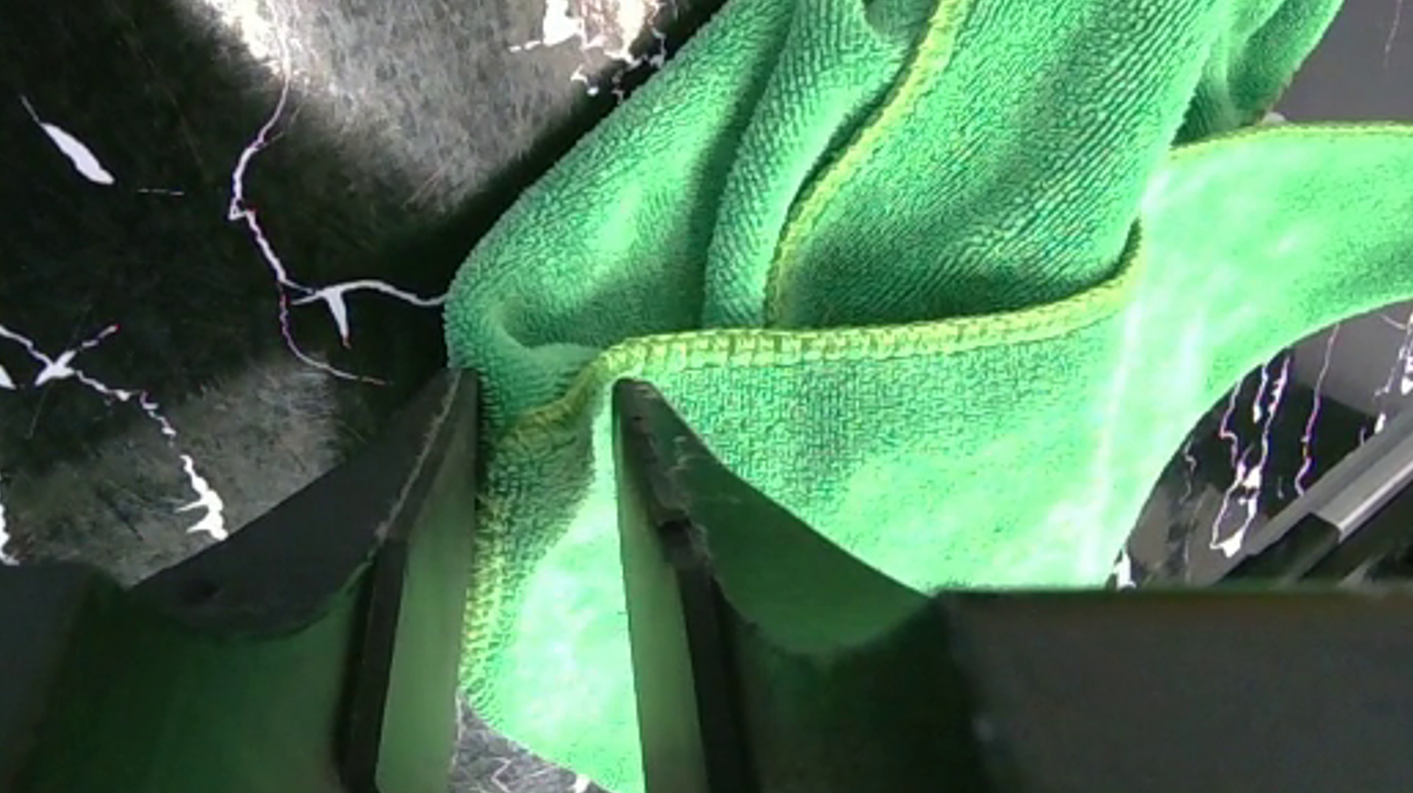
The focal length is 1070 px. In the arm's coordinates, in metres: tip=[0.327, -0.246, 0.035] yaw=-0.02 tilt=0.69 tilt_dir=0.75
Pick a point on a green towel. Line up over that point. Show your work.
Green towel: at (947, 229)
Where the gripper would land: (544, 406)
Offset right in the picture ~ 0.070 m
Offset up in the picture ~ 0.015 m
Picture right, in the arm's axes = (cos(yaw), sin(yaw)) = (cos(-0.02), sin(-0.02)) = (1.000, -0.020)
Picture up, in the arm's axes = (-sin(yaw), cos(yaw)) = (0.020, 1.000)
Move = offset right * picture right + offset up * picture up = 0.070 * (1.000, -0.020) + 0.015 * (0.020, 1.000) = (0.070, 0.014) m
Target = tip + move = (0.327, -0.246) + (0.070, 0.014) = (0.397, -0.232) m
Distance to move = sqrt(0.070**2 + 0.014**2) = 0.071 m
Already lined up (within 0.02 m)? 0.071 >= 0.02, so no
